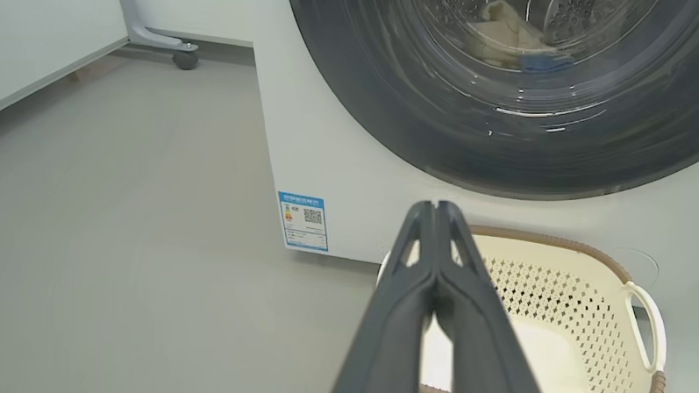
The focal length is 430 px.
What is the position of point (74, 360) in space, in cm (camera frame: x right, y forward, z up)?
(-33.3, 60.9, -20.1)

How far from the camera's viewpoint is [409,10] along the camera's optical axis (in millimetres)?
416

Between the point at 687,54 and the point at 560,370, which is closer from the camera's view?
the point at 687,54

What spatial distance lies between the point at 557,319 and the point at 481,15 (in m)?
0.413

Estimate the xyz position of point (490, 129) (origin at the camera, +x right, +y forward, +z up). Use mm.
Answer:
(147, 428, 69)

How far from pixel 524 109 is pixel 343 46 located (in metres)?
0.202

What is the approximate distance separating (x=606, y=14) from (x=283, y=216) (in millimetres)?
487

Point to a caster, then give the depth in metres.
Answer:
(182,57), 1.239 metres

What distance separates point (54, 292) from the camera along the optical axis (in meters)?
0.695

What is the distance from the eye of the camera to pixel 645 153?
372 mm

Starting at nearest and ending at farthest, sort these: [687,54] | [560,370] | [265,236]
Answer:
[687,54] < [560,370] < [265,236]

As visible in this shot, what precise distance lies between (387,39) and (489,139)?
0.481 feet

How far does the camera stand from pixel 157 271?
2.333 ft

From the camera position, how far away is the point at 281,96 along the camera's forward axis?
1.671ft

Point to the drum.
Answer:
(516,36)

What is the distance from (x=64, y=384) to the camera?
0.587 m

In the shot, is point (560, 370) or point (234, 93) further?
point (234, 93)

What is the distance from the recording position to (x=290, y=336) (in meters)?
0.611

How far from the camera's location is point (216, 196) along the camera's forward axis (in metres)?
0.837
